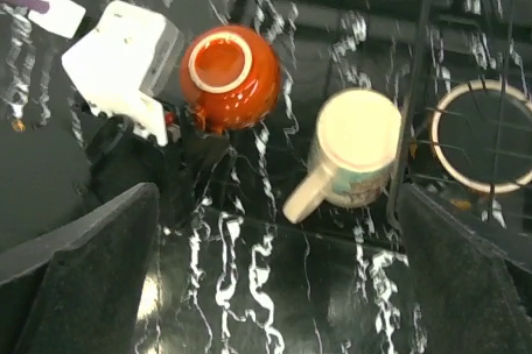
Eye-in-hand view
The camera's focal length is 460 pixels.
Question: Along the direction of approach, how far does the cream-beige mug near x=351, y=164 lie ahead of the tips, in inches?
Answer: Approximately 5.7 in.

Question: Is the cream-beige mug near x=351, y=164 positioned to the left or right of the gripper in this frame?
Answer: Looks like right.

